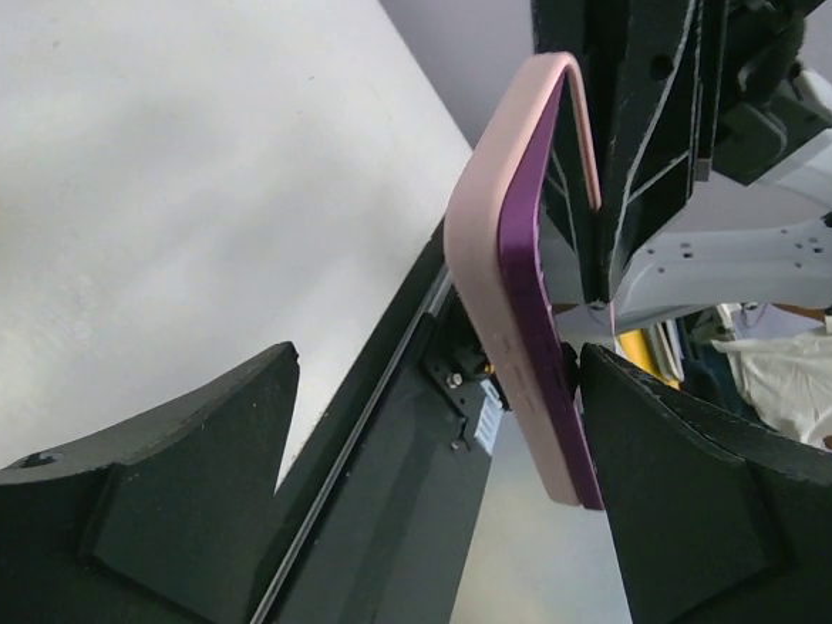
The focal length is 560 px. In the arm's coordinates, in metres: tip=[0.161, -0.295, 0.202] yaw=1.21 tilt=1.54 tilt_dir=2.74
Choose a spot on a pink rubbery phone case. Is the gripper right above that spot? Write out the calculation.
Pink rubbery phone case: at (491, 218)
Spot straight below the gripper: (97, 484)
Gap right in the image ~ -0.032 m, after correcting for the viewing angle (in raw pixels, the point is right of the landing spot)
Gap up in the image ~ 0.004 m
Image right, in the arm's axes = (cos(yaw), sin(yaw)) = (cos(1.21), sin(1.21)) = (0.353, 0.936)
Image up, in the arm's axes = (-sin(yaw), cos(yaw)) = (-0.936, 0.353)
Move = gap right * image right + gap up * image up = -0.032 * (0.353, 0.936) + 0.004 * (-0.936, 0.353) = (-0.015, -0.029) m
Target = tip + move = (0.161, -0.295) + (-0.015, -0.029) = (0.146, -0.324) m
Length of the move = sqrt((-0.015)**2 + (-0.029)**2) = 0.033 m
Lined up (within 0.02 m)? 0.033 >= 0.02, so no
